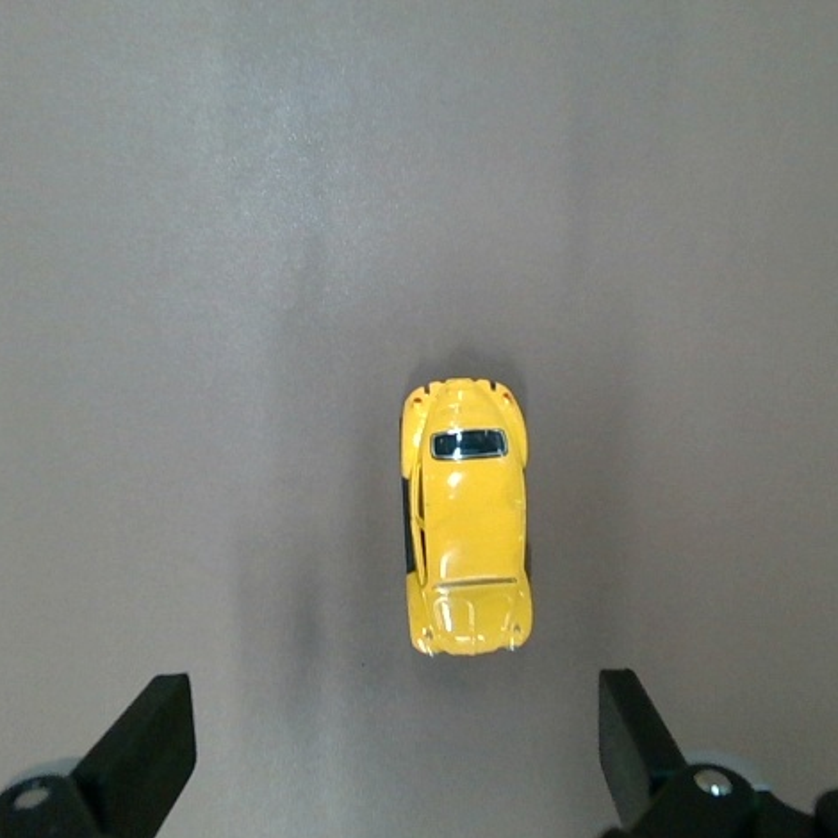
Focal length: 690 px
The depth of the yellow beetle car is 25.3 cm.
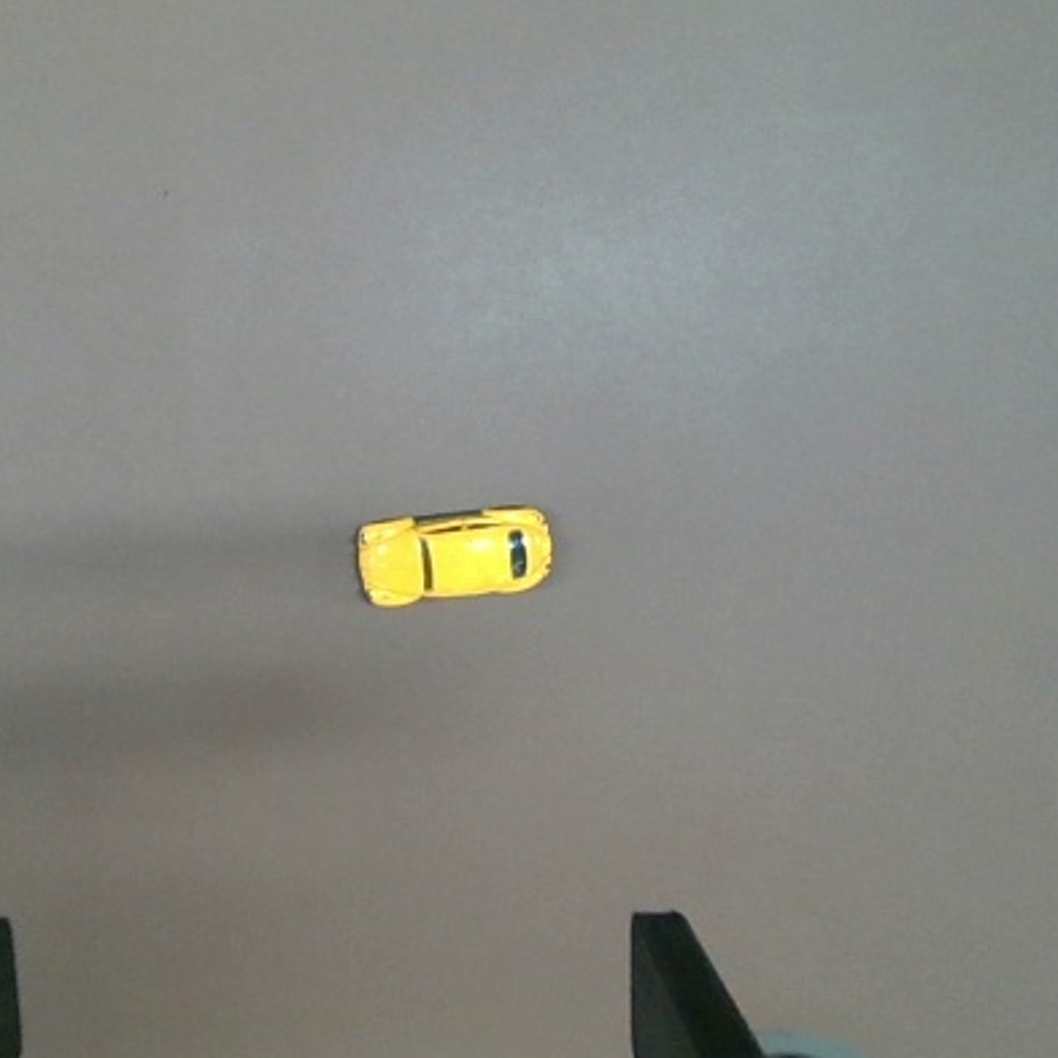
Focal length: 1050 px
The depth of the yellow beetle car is 57.0 cm.
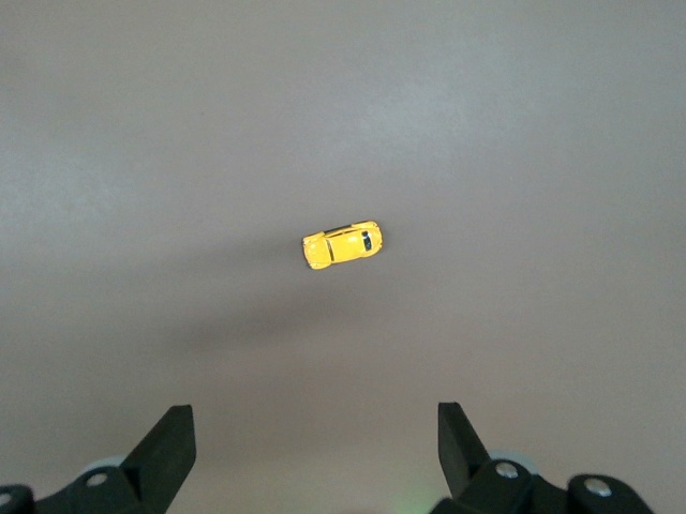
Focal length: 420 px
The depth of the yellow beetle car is 55.0 cm.
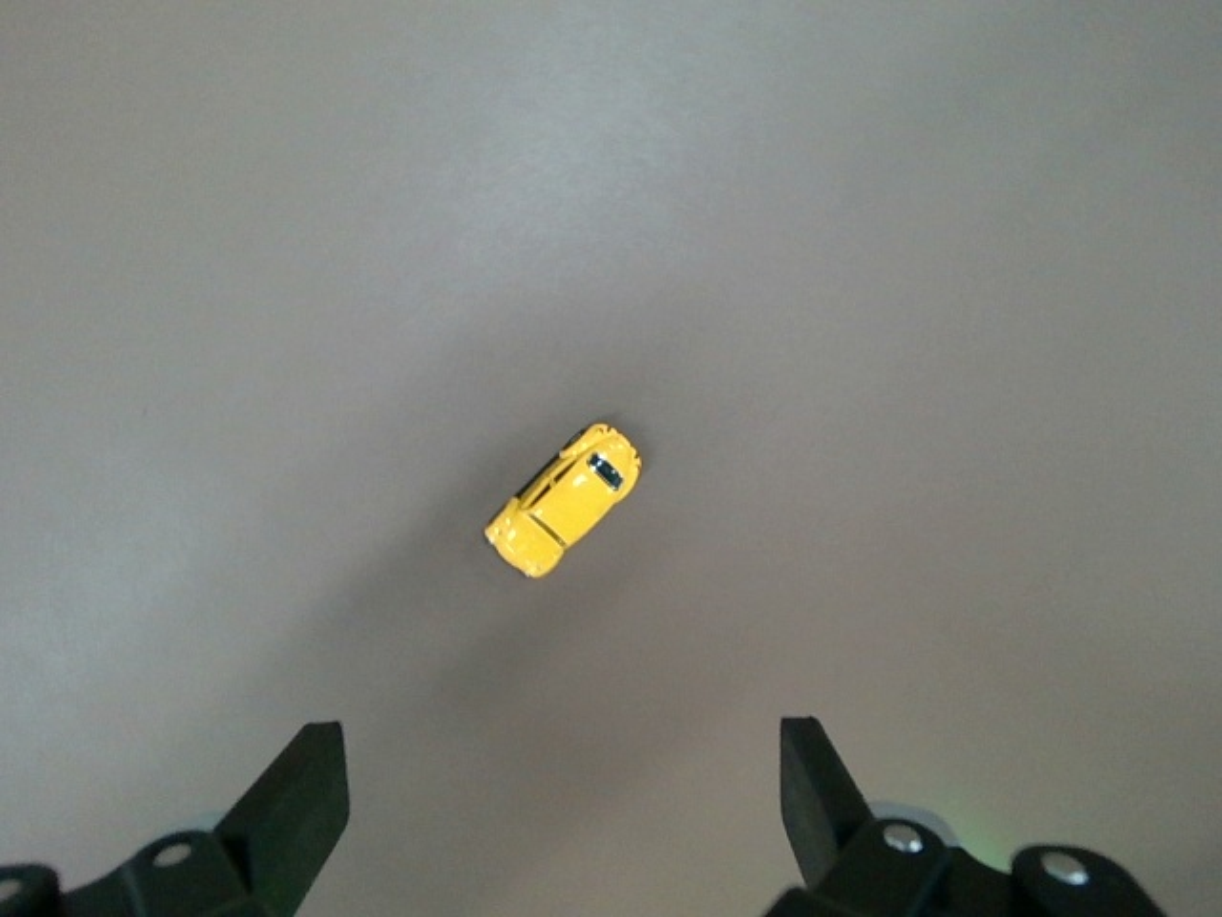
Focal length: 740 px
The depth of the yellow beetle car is 44.9 cm.
